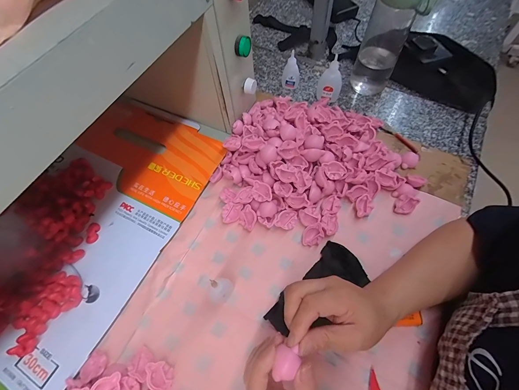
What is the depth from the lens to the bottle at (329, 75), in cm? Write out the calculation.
Opposite edges: (337, 54), (327, 97)
Real span parallel to the image plane ≈ 8.5 cm
Apparent span = sqrt((337 - 327)^2 + (97 - 54)^2) = 44 px
Focal length ≈ 270 px
Depth = focal length * real span / apparent span = 270 * 8.5 / 44 = 52.2 cm
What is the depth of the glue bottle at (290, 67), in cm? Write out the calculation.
Opposite edges: (294, 49), (285, 88)
Real span parallel to the image plane ≈ 8.0 cm
Apparent span = sqrt((294 - 285)^2 + (88 - 49)^2) = 40 px
Depth = focal length * real span / apparent span = 270 * 8.0 / 40 = 54.0 cm
